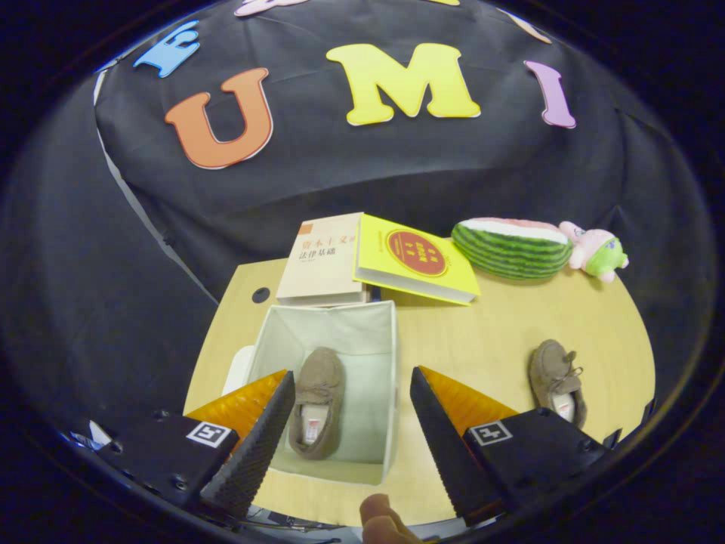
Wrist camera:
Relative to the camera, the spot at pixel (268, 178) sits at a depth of 23in.
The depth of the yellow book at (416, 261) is 18in.
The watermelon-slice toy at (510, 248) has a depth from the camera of 17in.
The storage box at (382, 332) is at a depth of 14in.
